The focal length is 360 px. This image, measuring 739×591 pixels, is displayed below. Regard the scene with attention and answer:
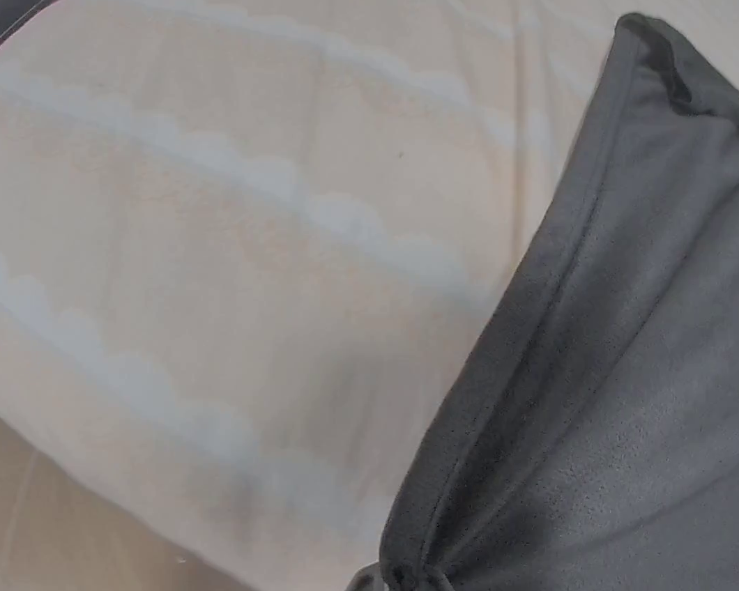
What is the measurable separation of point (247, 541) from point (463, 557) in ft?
0.219

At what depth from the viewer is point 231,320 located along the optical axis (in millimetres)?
104

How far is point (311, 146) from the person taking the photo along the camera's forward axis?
12.7 centimetres

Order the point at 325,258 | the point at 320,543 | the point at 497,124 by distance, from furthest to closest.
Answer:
the point at 497,124 → the point at 325,258 → the point at 320,543

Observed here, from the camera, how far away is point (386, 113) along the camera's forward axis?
135 mm

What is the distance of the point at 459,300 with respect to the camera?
111mm

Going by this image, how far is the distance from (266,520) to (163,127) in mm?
141

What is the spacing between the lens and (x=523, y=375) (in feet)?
0.345

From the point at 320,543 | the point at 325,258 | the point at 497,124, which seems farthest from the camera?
the point at 497,124

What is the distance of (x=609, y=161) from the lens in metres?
0.137

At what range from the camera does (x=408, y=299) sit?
110mm

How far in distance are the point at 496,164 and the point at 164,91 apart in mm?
132

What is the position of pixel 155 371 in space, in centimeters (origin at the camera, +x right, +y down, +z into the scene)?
(-6.3, 2.0, 9.7)

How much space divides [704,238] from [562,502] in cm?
14.0

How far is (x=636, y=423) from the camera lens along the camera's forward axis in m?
0.106

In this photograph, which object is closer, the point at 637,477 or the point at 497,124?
the point at 637,477

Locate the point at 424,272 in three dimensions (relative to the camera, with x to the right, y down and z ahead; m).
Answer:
(0.017, -0.007, 0.114)

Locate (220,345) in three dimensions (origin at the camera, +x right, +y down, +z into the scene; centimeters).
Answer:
(-4.3, 1.3, 10.1)

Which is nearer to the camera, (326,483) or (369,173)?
(326,483)

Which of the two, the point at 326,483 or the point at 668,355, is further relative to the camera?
the point at 668,355

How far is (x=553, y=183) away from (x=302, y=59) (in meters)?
0.112

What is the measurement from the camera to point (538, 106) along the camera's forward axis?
14.6cm

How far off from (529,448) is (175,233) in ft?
0.431
